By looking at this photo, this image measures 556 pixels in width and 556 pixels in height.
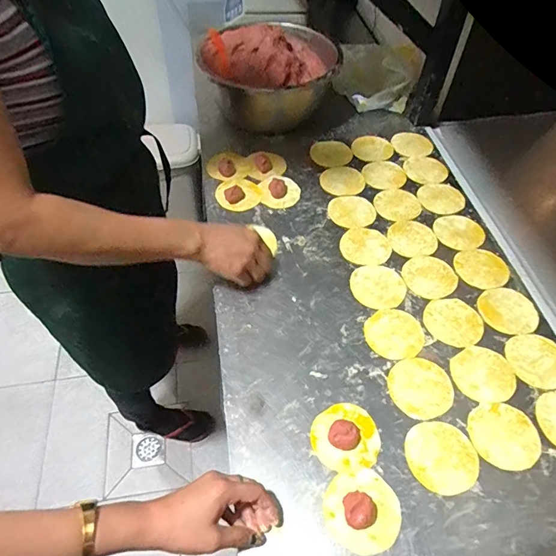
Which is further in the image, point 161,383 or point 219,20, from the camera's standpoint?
point 161,383

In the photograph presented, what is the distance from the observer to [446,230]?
73.2cm

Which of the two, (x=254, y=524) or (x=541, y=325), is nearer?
(x=254, y=524)

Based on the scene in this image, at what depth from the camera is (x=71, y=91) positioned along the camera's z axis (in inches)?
20.38

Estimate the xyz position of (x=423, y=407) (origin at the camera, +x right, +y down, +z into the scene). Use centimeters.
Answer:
(18.8, 16.8, 54.6)

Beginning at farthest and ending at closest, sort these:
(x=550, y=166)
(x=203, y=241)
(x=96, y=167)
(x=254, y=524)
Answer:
(x=550, y=166) → (x=96, y=167) → (x=203, y=241) → (x=254, y=524)

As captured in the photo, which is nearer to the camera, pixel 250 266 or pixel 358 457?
pixel 358 457

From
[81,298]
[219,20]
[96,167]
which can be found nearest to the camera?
[96,167]

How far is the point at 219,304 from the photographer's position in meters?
0.626

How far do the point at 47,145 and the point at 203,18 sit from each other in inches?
34.48

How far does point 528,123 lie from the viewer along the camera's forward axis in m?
0.909

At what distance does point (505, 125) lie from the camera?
927mm

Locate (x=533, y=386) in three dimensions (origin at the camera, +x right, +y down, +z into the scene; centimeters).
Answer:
(34.1, 14.5, 56.6)

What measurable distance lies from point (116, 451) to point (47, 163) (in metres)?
1.018

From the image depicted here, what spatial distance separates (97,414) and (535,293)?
1.277 meters

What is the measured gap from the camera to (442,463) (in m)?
0.505

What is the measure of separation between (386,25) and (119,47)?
49.7 centimetres

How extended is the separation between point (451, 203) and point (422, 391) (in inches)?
14.96

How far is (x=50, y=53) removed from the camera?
1.524 feet

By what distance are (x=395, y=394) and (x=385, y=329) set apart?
0.097 m

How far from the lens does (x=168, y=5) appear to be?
1.206m

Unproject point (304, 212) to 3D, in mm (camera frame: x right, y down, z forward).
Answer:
(46, -116, 754)

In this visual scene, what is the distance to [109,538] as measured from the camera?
37.3cm
